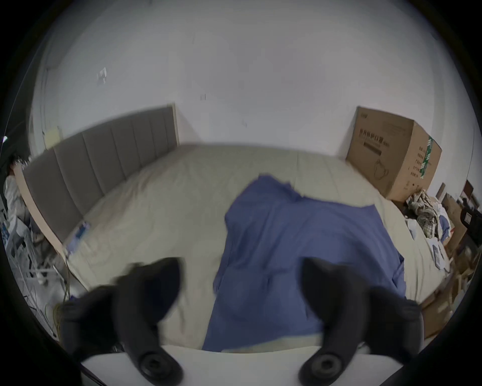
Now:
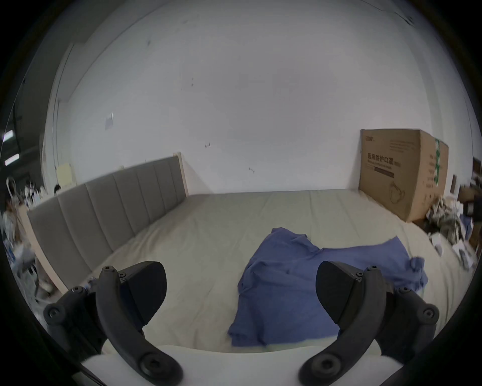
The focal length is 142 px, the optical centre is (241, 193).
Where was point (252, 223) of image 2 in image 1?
[241, 169]
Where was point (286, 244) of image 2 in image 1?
[270, 188]
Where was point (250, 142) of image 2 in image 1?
[246, 96]
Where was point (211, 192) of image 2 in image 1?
[202, 142]
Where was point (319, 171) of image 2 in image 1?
[310, 134]
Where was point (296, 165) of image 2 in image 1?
[288, 125]
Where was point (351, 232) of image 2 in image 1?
[332, 190]
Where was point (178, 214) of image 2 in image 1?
[169, 159]
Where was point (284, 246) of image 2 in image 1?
[269, 189]
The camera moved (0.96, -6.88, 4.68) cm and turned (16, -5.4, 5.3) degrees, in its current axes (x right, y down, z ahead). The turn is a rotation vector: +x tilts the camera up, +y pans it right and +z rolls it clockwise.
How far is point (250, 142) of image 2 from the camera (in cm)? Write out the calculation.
Match in image 1: (246, 96)
Lens distortion: too large to triangulate
Depth by eye ≈ 101.1 cm
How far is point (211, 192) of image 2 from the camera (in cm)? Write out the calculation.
Match in image 1: (202, 142)
Lens distortion: small
Without the rotation = (202, 142) rotated by (-16, 5.4, -5.3) degrees = (215, 187)
Disparity in y = 187 - 192 = -5 px, too small to triangulate
Depth by eye ≈ 121.3 cm
